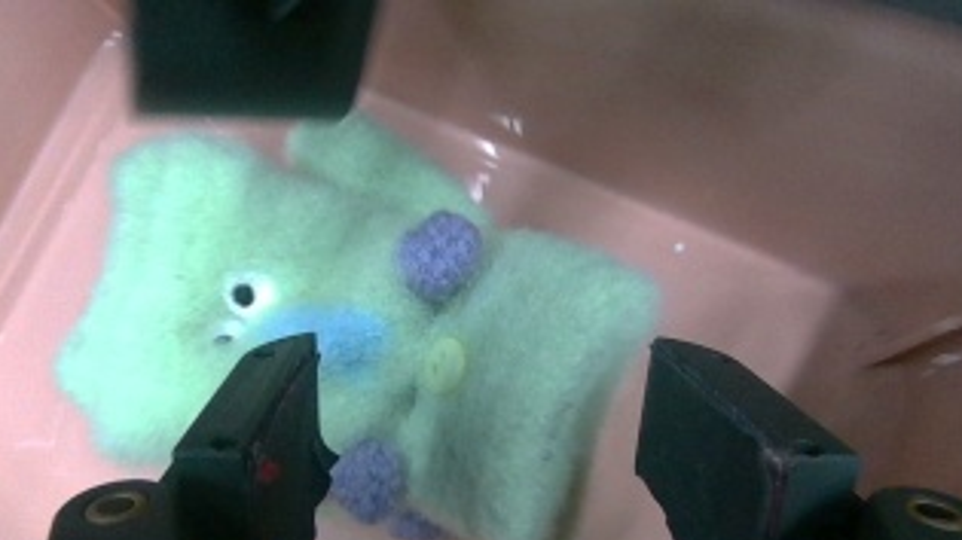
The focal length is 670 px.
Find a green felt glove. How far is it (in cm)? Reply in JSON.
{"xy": [386, 367], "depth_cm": 12.8}
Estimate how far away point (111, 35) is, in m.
0.213
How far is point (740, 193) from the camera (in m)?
0.134
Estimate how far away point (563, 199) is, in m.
0.166
